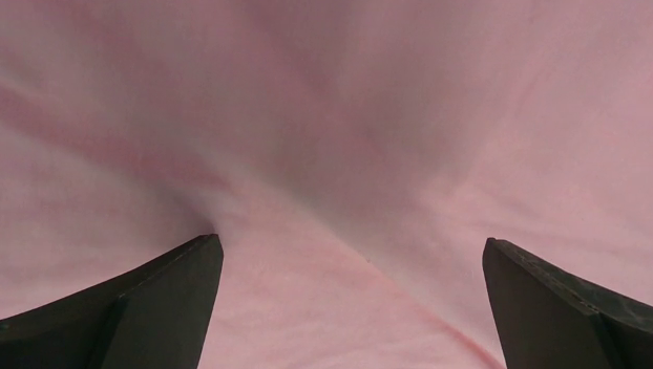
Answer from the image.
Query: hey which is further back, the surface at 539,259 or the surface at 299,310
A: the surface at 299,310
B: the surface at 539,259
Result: A
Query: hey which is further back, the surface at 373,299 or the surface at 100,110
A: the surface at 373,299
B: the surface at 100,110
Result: A
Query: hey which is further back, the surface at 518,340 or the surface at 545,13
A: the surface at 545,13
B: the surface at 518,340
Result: A
